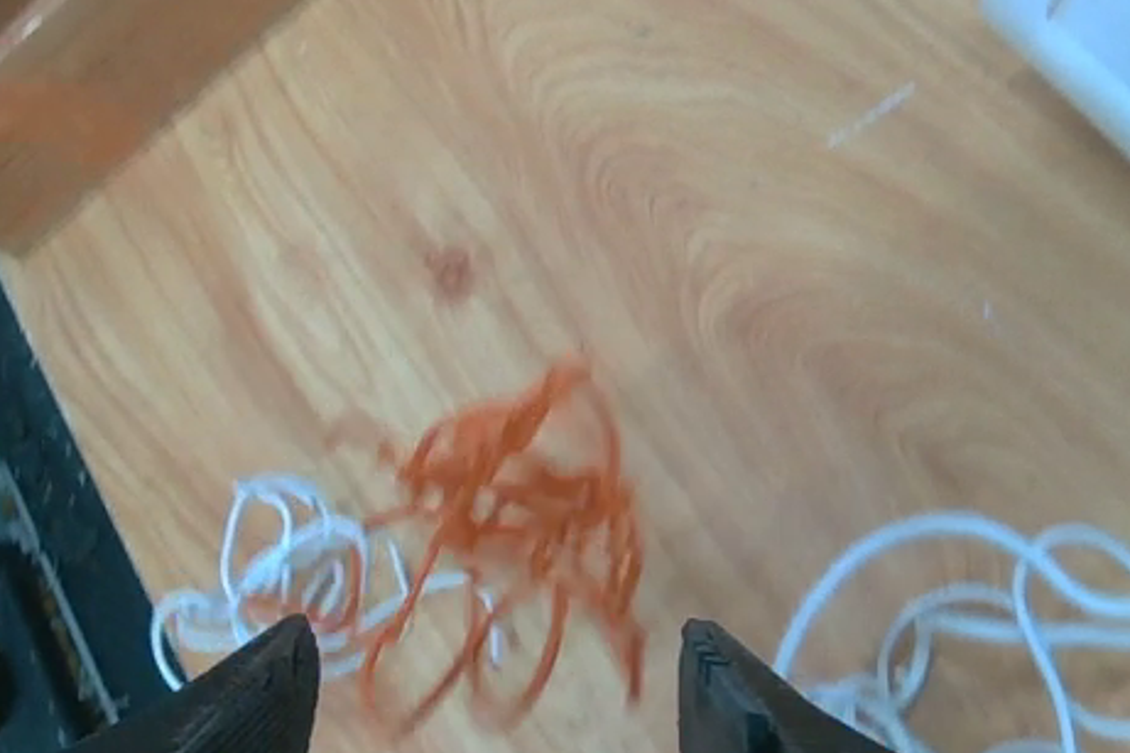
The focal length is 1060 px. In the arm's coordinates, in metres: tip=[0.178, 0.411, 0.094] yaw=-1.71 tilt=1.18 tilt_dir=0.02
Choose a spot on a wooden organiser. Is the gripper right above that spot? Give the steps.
Wooden organiser: pixel (20, 38)
Going straight down, the gripper lands at: (651, 702)
Offset right in the image ~ -0.151 m
Offset up in the image ~ 0.173 m
Image right, in the arm's axes = (cos(yaw), sin(yaw)) = (cos(-1.71), sin(-1.71)) = (-0.139, -0.990)
Image up, in the arm's axes = (-sin(yaw), cos(yaw)) = (0.990, -0.139)
Move = offset right * image right + offset up * image up = -0.151 * (-0.139, -0.990) + 0.173 * (0.990, -0.139) = (0.192, 0.125) m
New position = tip + move = (0.178, 0.411) + (0.192, 0.125) = (0.370, 0.536) m
Length of the move = sqrt(0.192**2 + 0.125**2) = 0.229 m
Lined up (within 0.02 m)? 0.229 >= 0.02, so no
